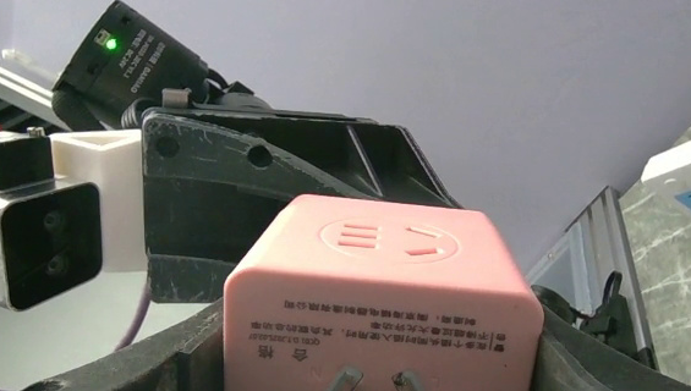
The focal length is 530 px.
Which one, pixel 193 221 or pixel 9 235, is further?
pixel 193 221

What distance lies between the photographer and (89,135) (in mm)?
215

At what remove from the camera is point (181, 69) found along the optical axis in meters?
0.278

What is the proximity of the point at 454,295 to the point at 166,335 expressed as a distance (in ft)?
0.178

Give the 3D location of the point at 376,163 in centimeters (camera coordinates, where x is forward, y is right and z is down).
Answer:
(22.1, 1.3, -1.3)

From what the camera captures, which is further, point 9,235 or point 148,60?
point 148,60

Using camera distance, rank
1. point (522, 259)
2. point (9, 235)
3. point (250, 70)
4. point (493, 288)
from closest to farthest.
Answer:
point (493, 288)
point (9, 235)
point (250, 70)
point (522, 259)

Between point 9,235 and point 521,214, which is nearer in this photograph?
point 9,235

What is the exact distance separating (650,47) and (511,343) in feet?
2.017

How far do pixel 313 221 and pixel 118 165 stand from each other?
0.122m

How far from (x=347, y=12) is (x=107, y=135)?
0.501m

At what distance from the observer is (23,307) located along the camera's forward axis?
0.193 meters

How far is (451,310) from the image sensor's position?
0.094 metres

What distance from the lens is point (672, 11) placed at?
555 millimetres

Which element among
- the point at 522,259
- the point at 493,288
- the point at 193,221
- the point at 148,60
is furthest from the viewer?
the point at 522,259

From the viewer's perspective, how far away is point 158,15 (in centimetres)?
75.2

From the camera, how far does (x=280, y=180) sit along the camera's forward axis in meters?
0.193

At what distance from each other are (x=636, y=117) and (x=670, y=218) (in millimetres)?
151

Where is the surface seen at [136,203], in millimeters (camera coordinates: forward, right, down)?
(219, -82, 4)

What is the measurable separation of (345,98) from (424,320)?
2.148 ft

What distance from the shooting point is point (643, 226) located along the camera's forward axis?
58.0cm

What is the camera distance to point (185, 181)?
0.206 meters

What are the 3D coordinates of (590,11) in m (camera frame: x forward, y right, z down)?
(0.580, 0.276, -0.208)
